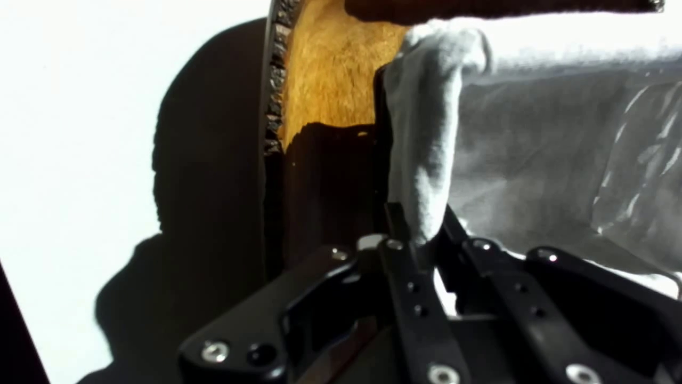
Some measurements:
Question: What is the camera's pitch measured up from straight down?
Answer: 28°

